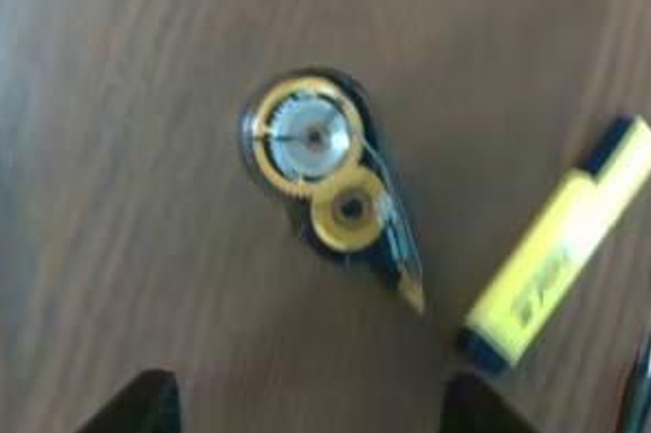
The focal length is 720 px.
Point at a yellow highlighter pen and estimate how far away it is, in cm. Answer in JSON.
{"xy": [511, 311], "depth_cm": 27.1}
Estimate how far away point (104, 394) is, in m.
0.232
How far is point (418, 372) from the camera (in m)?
0.271
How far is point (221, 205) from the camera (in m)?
0.244
